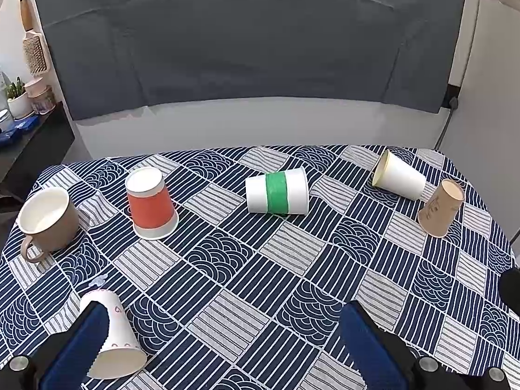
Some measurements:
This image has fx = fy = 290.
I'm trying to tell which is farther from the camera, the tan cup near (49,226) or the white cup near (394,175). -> the white cup
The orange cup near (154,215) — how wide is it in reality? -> around 58 mm
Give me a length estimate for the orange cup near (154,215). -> around 108 mm
